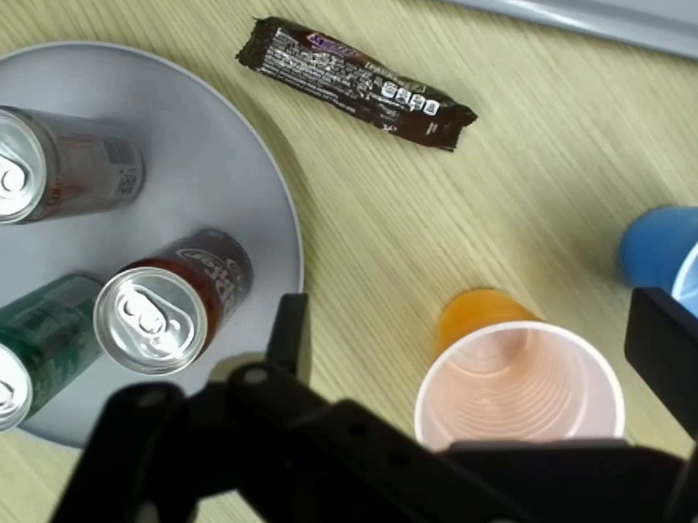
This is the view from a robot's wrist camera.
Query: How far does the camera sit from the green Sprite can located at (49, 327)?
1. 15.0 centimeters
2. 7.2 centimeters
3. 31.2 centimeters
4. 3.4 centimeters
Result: 3
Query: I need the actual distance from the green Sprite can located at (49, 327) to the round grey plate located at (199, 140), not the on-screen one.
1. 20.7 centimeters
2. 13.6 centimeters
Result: 2
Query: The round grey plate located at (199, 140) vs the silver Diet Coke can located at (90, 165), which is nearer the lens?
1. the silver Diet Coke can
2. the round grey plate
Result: 1
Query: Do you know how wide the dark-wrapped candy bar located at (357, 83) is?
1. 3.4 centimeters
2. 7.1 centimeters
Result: 1
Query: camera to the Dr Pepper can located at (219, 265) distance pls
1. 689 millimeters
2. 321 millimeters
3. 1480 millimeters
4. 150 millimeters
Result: 2
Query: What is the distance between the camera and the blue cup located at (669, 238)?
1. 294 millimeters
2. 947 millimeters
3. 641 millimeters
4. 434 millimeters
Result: 1
